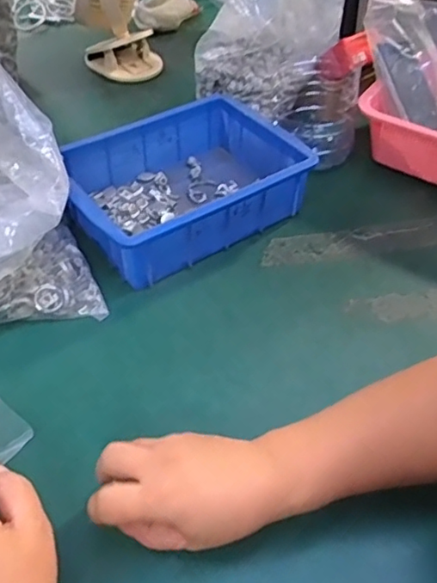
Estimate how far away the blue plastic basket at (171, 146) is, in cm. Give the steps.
Edge pixels: (84, 232), (289, 132)
Actual span ≈ 25.0 cm
Apparent span = √((289 - 84)² + (232 - 132)²) = 228 px
Focal length ≈ 570 px
Depth = focal length · actual span / apparent span = 570 · 25.0 / 228 = 62.5 cm
